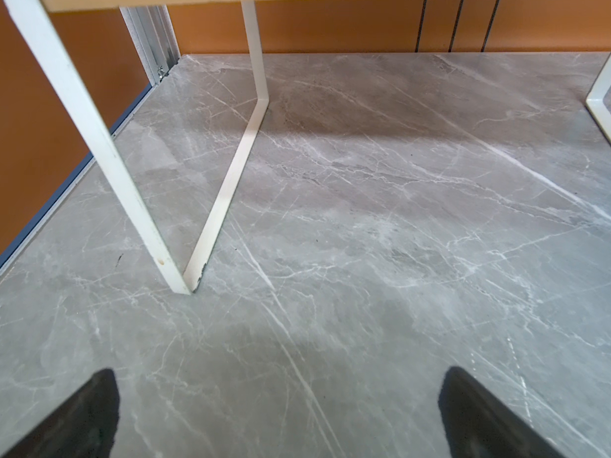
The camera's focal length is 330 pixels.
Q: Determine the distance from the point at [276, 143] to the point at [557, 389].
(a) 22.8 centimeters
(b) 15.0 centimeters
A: a
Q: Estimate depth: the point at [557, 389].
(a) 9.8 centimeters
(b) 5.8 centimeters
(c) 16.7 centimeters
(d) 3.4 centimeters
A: c
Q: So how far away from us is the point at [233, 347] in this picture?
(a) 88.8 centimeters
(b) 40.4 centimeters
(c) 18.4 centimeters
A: c
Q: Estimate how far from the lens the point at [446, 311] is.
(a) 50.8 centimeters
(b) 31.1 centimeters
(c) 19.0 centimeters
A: c
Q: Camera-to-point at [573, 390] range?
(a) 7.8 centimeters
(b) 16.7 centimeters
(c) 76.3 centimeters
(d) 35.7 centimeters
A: b
